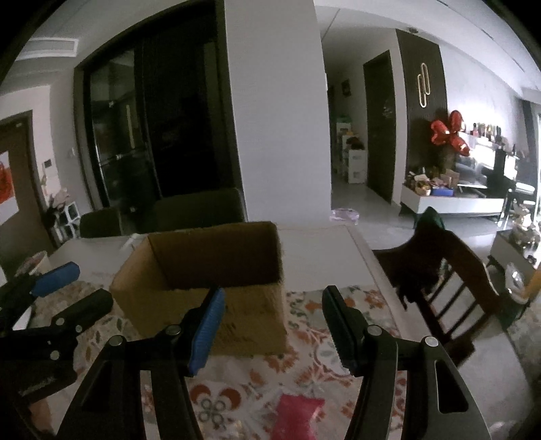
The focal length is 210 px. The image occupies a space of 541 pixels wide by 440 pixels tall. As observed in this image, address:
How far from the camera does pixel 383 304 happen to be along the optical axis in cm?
32.6

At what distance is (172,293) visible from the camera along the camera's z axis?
0.20m

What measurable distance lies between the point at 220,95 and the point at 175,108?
0.38 m

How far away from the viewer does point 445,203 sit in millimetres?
1664

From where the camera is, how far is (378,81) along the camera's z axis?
2.03m

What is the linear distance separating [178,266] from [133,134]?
156.0cm

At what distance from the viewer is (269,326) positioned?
0.23 m

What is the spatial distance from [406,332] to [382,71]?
3.00 metres

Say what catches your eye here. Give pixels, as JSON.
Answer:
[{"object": "pink snack packet", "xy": [298, 418]}, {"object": "cardboard box", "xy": [202, 284]}]

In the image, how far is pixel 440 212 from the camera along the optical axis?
1.72 metres

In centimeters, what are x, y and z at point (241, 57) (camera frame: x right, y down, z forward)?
(-19.9, -107.2, 92.7)

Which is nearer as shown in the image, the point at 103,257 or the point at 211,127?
the point at 103,257

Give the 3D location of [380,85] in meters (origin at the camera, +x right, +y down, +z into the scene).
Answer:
(1.450, -2.000, 2.032)

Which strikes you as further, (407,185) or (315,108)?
(407,185)

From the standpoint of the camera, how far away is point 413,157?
1855mm

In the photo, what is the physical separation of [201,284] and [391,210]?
2.52m

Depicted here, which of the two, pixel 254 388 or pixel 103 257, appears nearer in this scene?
pixel 254 388

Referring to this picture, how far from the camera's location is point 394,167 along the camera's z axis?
2196mm
